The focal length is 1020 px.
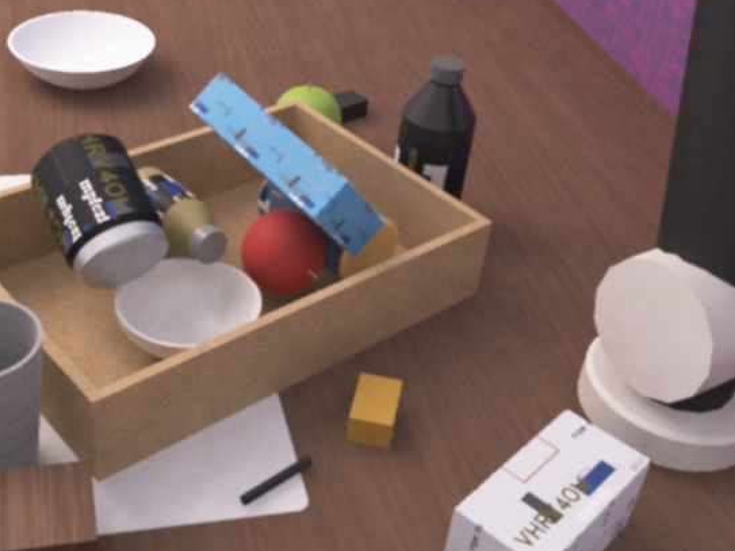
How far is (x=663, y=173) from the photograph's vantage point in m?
1.125

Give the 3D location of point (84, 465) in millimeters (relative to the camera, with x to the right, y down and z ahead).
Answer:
(-173, 116, 615)

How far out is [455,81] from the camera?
905 millimetres

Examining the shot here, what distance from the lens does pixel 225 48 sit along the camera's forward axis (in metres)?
1.268

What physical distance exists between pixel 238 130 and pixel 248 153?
24 millimetres

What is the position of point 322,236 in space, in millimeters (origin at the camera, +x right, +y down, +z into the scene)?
(-38, -33, 870)

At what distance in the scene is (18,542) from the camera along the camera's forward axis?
0.564 metres

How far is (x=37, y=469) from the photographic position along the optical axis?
60.8 centimetres

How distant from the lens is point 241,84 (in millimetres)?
1193

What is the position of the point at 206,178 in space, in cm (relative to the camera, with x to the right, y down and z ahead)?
(-15.3, -9.3, 96.8)

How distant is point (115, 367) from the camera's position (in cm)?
77.6

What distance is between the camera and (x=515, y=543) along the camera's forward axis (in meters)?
0.603

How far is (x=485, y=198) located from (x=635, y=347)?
334 millimetres

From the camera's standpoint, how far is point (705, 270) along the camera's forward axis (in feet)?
2.307

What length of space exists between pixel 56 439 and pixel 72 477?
11.6 centimetres
